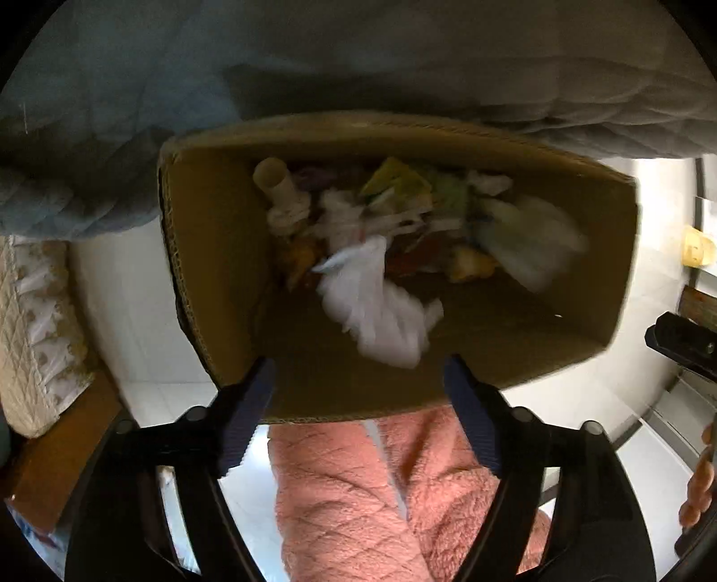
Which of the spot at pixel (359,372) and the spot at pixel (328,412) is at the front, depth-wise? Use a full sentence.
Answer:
Looking at the spot at pixel (359,372) and the spot at pixel (328,412), what sits nearer the lens is the spot at pixel (328,412).
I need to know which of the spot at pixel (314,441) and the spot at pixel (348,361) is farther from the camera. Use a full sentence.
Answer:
Of the spot at pixel (314,441) and the spot at pixel (348,361), the more distant from the viewpoint is the spot at pixel (314,441).
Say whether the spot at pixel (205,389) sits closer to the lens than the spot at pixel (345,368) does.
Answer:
No.
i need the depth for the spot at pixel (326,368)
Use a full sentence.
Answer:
From the look of it, the spot at pixel (326,368) is 22.0 centimeters from the camera.
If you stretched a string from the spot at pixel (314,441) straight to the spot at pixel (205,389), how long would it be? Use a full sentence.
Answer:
Measured in 3D, the distance from the spot at pixel (314,441) to the spot at pixel (205,389) is 42.8 centimeters.
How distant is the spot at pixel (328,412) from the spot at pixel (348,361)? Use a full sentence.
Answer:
Measured point to point, the spot at pixel (348,361) and the spot at pixel (328,412) are 5.8 centimeters apart.
